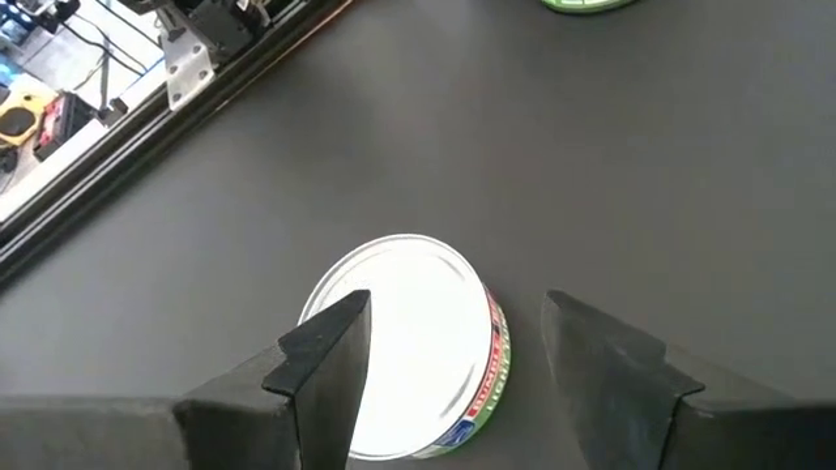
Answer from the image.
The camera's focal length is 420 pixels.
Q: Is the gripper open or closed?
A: The gripper is open, with a gap between its two fingers.
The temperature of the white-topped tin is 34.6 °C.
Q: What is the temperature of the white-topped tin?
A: The white-topped tin is at 34.6 °C.
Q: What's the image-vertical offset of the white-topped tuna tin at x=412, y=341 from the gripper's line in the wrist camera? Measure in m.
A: 0.033 m down.
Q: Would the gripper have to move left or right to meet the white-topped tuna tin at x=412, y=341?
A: Left.
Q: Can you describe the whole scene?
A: Two dark gripper fingers reach in from the bottom of the view over a grey surface, with a round white-topped tin near the left finger. Part of a green round object shows at the top edge. In the upper left there is a dark metal rail with a bracket, and beyond it some cables and a yellow item.
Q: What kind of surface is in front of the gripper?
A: It is a plain, smooth, dark grey surface.
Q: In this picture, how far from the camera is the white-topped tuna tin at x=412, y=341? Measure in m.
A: 0.154 m.
